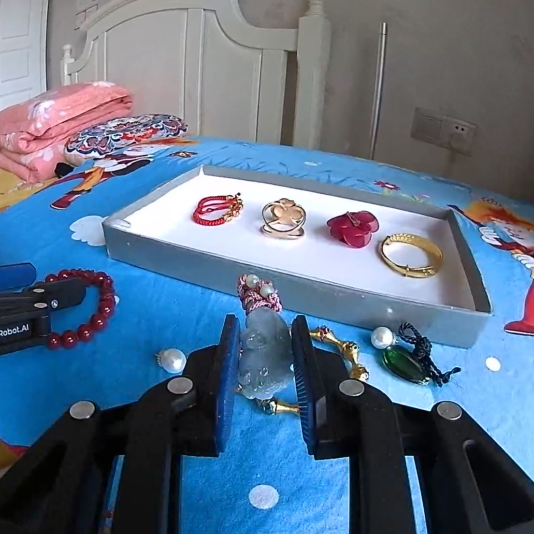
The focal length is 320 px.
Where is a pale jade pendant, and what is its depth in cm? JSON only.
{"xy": [262, 357], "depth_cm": 10.9}
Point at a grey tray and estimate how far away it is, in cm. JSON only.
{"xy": [299, 284], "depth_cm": 19.2}
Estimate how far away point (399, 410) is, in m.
0.067
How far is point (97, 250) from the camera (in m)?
0.257
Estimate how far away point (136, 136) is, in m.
0.728
